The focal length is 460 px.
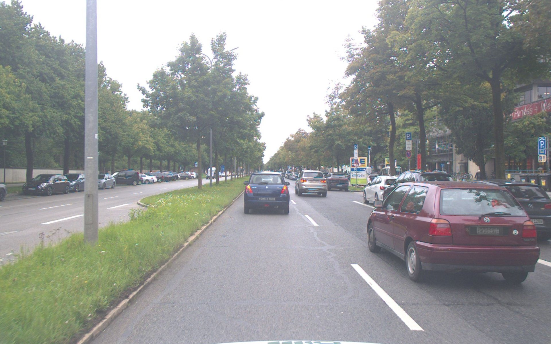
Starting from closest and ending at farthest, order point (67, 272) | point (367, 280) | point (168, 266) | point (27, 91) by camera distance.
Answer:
point (67, 272) → point (367, 280) → point (168, 266) → point (27, 91)

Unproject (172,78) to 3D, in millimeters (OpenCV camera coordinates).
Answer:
(-6759, -5404, 29122)

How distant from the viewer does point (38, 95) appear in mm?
33605

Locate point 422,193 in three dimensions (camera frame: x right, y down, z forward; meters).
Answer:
(2.13, 0.35, 6.94)

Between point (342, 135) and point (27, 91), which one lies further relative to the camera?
point (342, 135)

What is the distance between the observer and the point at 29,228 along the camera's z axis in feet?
41.3

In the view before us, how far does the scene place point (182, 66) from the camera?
1167 inches

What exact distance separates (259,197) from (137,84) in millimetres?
14878

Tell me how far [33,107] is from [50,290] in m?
27.2

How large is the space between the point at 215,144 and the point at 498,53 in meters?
28.5

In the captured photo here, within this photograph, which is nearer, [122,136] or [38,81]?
[38,81]

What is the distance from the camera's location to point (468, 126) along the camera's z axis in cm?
5168

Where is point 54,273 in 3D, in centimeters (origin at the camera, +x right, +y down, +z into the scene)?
(-249, 109, 511)

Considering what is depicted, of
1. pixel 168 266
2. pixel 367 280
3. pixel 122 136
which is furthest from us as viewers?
pixel 122 136

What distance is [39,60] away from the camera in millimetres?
36154

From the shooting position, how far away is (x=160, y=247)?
742cm

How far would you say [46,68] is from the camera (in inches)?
1460

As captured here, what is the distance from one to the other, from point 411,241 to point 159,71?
2285 cm

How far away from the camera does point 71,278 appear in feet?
15.8

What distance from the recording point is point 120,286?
5.11 meters

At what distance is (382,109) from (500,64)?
14.3m

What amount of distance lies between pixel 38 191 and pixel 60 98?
775cm

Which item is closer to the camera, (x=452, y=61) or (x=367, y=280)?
(x=367, y=280)
